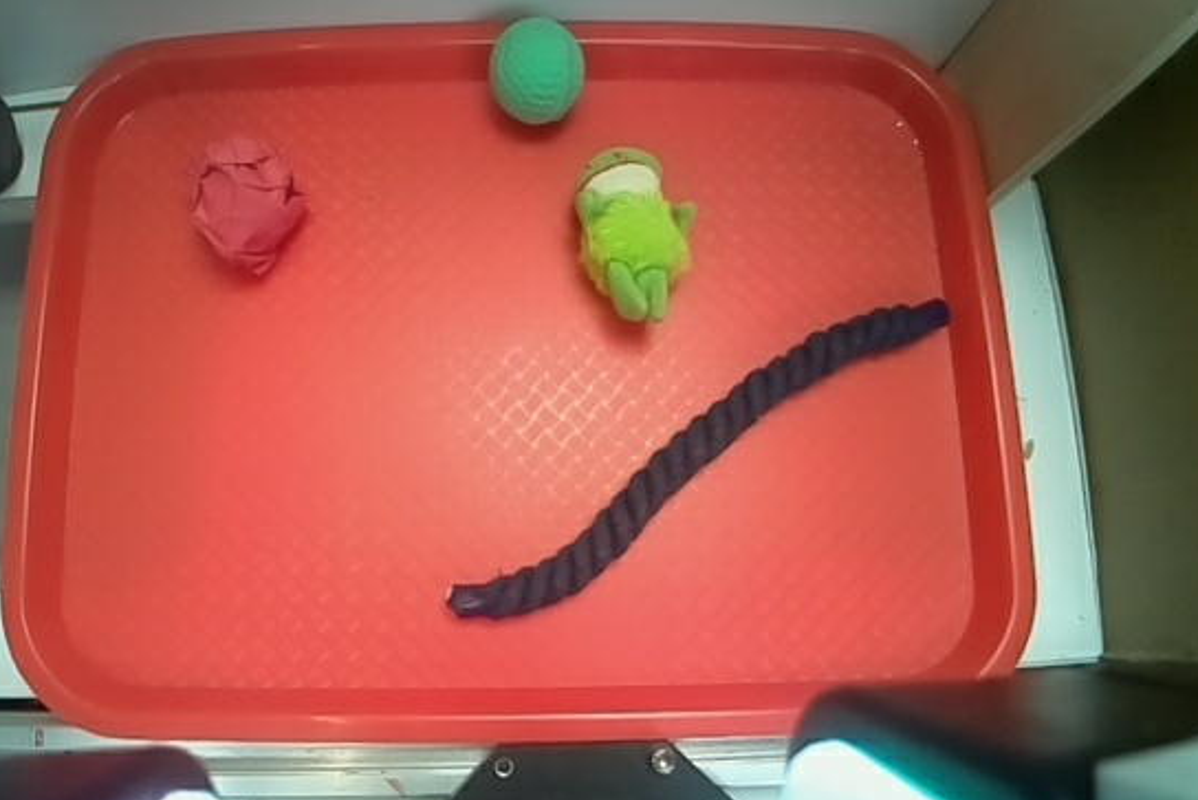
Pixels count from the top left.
<question>Compute the real length of the tray at 293,690. Report lengths in centimetres. Leave out the unit.</question>
<answer>40.8</answer>
<question>I'm about to grab the tray at 293,690. How wide is it (centimetres)? Leave out the unit.</question>
<answer>25.5</answer>
